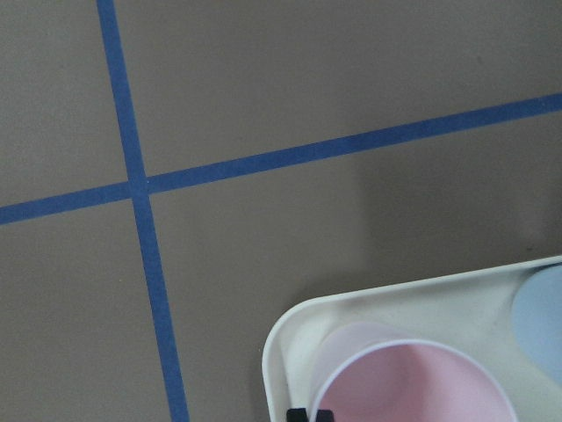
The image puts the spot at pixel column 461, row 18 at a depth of twenty-three centimetres.
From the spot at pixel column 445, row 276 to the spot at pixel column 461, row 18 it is fifteen centimetres.
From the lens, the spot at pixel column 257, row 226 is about twenty-three centimetres away.
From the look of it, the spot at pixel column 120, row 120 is twenty-three centimetres from the camera.
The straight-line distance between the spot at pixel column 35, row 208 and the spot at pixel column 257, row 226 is thirteen centimetres.
